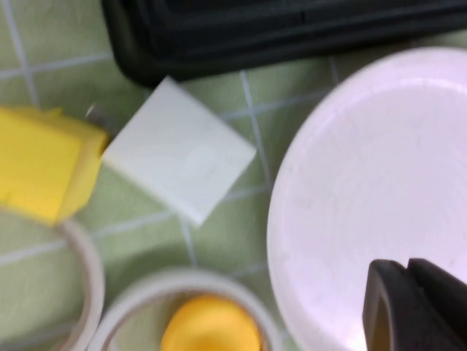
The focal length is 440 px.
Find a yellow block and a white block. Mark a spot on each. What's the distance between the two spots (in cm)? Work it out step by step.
Yellow block: at (44, 164), depth ≈ 18.1 cm
White block: at (179, 156), depth ≈ 21.7 cm
Offset across the image ≈ 5.1 cm
Depth offset = 21.7 − 18.1 = 3.6 cm
Straight-line distance = √(offset across the image² + depth offset²) = √(5.1² + 3.6²) = 6.2 cm
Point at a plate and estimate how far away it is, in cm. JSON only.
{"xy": [365, 183], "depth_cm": 25.6}
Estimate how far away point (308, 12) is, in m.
0.24
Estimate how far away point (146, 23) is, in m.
0.22
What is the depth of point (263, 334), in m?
0.23
